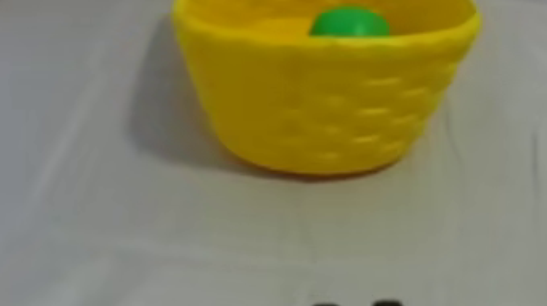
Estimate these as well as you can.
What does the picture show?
A slightly blurry close view of a yellow basket holding a rounded green object on a pale surface.
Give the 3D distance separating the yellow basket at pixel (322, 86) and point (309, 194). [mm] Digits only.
96
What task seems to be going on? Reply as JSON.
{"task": "possibly putting a green object into a yellow basket or taking it out", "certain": false}
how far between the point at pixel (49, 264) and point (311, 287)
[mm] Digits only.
170
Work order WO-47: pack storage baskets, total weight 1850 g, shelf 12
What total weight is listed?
1850 g
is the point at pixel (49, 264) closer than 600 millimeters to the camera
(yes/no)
Yes
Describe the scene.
A yellow basket with a woven-look texture sits on a pale, greyish-white surface, with its top cut off by the edge of the photo. A rounded green object is visible inside it. Two small dark shapes, perhaps the gripper's tips, show at the bottom edge, and the picture is a bit blurry.
